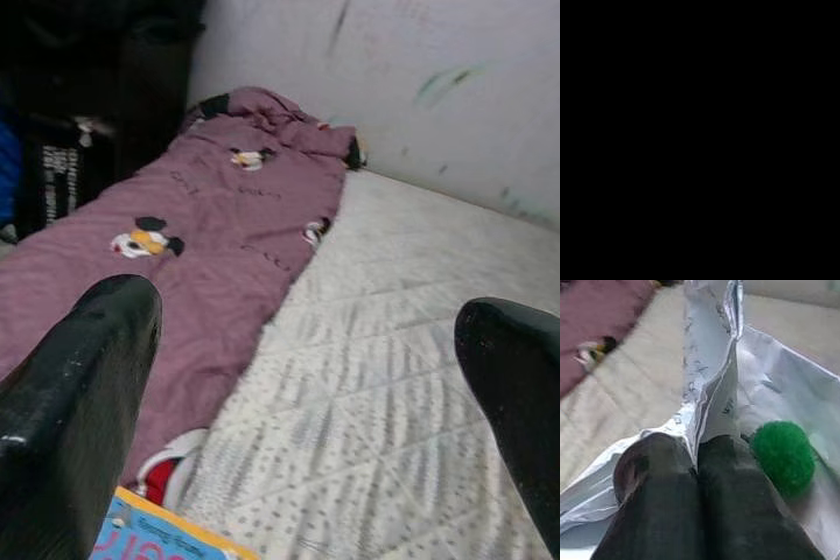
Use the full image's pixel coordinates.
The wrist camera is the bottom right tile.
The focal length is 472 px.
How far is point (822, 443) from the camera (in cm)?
12.3
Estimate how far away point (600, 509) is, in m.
0.115
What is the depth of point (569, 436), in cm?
76.3
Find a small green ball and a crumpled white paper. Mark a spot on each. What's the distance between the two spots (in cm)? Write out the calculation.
Small green ball: pixel (783, 456), depth: about 11.8 cm
Crumpled white paper: pixel (793, 397), depth: about 12.3 cm
Gap across the image: about 1.6 cm
Depth gap = 12.3 - 11.8 = 0.5 cm
Straight-line distance = sqrt(gap across the image^2 + depth gap^2) = sqrt(1.6^2 + 0.5^2) = 1.7 cm
